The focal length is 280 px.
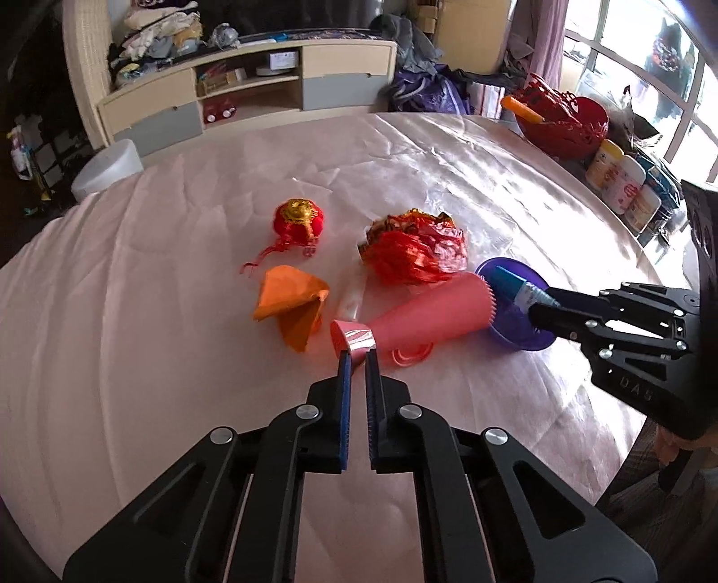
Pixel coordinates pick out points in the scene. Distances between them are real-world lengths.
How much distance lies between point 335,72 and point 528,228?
1.312 m

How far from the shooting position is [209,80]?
2.840 feet

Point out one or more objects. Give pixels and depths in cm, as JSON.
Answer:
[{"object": "purple bowl", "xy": [520, 334], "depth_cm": 16.4}, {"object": "pink cone", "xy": [421, 313], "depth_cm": 13.8}, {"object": "red openwork basket", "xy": [561, 120], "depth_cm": 33.0}]

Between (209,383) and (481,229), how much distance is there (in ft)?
0.800

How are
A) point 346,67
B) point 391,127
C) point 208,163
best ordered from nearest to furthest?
point 208,163, point 391,127, point 346,67

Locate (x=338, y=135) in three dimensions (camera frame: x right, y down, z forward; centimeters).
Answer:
(-2.9, -19.8, 31.7)

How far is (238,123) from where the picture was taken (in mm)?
1080

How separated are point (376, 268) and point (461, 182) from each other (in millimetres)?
179

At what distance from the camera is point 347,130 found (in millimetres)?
329

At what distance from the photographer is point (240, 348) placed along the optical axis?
0.151 m

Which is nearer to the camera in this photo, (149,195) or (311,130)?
(149,195)

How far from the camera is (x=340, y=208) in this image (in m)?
0.228

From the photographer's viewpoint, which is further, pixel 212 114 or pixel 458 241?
pixel 212 114

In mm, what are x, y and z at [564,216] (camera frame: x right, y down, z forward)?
(253, -89, 266)

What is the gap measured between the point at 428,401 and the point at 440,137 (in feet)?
1.151

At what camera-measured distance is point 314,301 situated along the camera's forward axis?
14.1cm

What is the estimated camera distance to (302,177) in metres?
0.254

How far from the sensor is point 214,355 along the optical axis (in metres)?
0.146
